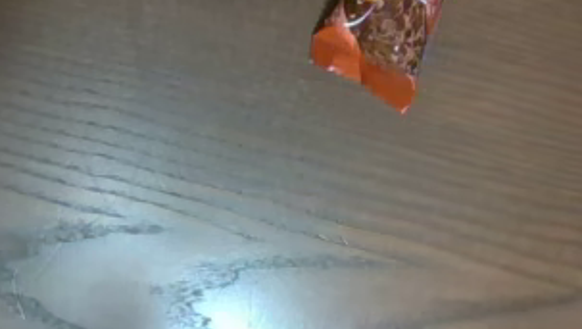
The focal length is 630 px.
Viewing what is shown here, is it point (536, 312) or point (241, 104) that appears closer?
point (241, 104)

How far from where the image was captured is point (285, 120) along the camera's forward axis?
0.28 metres

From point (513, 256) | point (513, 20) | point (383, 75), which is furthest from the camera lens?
point (513, 256)

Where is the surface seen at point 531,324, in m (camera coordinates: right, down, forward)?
(0.125, 0.083, 0.321)

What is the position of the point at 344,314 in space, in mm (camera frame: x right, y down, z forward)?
(27, 74, 307)

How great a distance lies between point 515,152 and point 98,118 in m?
0.19

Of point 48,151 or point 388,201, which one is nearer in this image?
point 48,151

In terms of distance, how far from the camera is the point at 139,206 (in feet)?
0.92

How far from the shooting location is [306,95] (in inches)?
10.95

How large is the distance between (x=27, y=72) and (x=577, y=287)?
0.28 meters

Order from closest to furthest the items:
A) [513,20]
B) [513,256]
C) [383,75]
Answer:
[383,75] → [513,20] → [513,256]

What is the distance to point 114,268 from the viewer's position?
0.941ft

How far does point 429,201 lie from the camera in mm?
298

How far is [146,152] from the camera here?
276 millimetres

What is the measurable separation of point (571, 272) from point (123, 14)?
0.822 feet

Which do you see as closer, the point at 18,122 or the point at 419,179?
the point at 18,122

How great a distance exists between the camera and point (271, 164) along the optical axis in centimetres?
28.4

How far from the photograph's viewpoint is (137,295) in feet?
0.96

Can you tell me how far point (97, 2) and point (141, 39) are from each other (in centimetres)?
2.3

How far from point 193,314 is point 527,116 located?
7.27 inches

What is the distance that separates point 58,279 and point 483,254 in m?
0.20

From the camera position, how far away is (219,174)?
0.28m

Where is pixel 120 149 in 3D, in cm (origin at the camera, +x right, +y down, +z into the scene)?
(-7.4, -0.7, 27.4)
